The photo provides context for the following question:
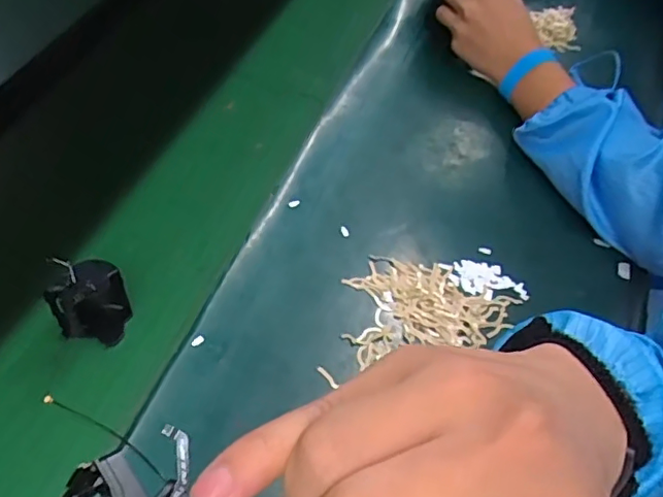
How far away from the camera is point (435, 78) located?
0.694 metres

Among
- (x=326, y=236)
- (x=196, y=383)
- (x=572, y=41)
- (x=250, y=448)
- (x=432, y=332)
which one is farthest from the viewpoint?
(x=572, y=41)

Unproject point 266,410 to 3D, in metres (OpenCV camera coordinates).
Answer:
(-0.049, 0.123, 0.429)

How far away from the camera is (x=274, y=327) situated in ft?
1.585

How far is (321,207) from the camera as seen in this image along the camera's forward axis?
559mm

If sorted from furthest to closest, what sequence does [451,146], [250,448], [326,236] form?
[451,146] → [326,236] → [250,448]

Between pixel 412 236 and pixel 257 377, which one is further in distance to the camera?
pixel 412 236

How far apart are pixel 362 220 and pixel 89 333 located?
0.267 meters

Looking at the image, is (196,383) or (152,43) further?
(152,43)

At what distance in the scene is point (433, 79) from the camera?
69.5 cm

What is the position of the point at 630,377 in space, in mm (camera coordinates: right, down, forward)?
(139, 61, 276)

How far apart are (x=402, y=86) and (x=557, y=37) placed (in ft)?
0.743

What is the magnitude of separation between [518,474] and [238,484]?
0.073 m

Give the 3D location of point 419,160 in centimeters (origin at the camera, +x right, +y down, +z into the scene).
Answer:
(9.2, -9.3, 61.3)

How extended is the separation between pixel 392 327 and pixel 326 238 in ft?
0.356

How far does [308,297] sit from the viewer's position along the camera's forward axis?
50.5 centimetres

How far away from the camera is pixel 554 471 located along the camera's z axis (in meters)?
0.144

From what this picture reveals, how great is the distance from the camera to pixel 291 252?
0.526m

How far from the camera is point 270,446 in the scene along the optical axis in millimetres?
159

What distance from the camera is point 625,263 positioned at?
0.557 metres

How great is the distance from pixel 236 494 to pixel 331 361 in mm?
314

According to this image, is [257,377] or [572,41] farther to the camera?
[572,41]

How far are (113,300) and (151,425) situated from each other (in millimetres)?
126
